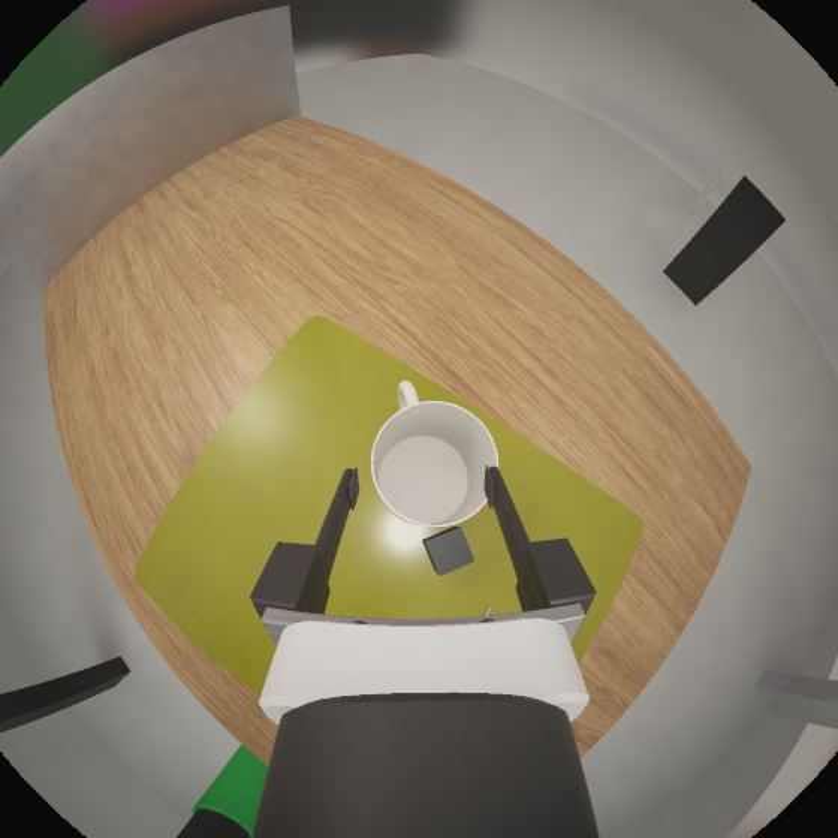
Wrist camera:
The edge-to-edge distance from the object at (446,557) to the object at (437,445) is 0.8 centimeters.
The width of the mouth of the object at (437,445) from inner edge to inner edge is 8.7 centimeters.
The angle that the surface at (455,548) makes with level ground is 0 degrees.
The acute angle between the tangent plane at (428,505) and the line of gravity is 90 degrees.
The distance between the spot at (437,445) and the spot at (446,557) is 11.0 centimeters.
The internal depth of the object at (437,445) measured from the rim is 9.1 centimeters.
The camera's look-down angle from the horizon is 71 degrees.
